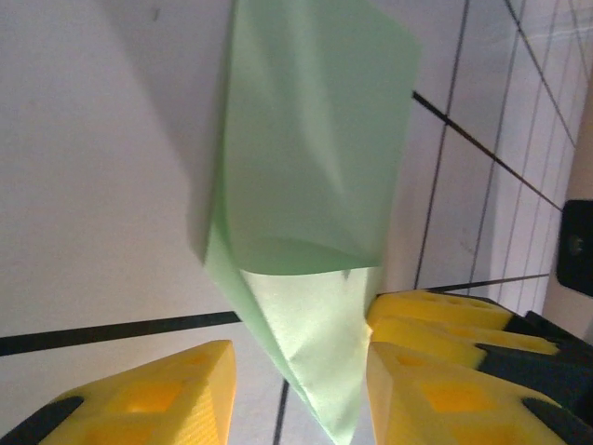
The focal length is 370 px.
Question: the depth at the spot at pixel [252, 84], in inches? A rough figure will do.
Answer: 4 inches

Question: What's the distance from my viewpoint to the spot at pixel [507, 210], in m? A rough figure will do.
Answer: 0.34 metres

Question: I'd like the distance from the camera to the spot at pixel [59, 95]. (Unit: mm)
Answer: 73 millimetres

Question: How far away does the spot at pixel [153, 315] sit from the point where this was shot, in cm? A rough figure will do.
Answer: 10 centimetres

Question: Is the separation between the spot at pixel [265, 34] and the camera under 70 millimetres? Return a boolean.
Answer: false

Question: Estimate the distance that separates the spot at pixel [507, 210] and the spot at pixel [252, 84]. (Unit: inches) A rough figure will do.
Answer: 12 inches

